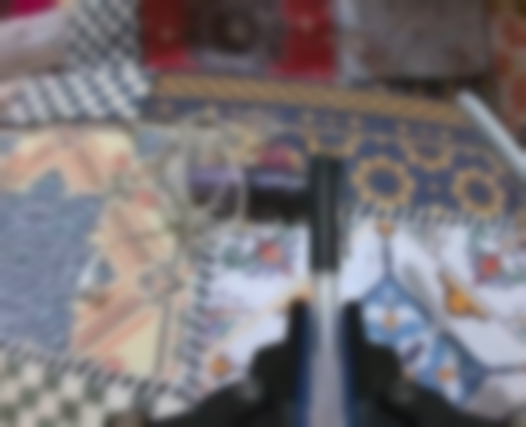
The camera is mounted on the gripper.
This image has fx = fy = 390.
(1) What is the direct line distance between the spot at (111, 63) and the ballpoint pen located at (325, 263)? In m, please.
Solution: 0.375
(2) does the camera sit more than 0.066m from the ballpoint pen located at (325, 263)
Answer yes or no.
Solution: yes
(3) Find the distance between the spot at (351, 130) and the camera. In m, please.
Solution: 0.274
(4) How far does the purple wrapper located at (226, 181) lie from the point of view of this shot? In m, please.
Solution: 0.228
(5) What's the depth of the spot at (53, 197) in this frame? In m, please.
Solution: 0.249
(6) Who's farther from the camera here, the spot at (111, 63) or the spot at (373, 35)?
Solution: spot at (111, 63)
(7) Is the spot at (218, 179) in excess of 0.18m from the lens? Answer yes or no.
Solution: yes
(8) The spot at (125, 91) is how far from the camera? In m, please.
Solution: 0.299
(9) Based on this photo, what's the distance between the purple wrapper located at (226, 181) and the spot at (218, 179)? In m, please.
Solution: 0.007
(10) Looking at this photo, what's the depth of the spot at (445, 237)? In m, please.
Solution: 0.228
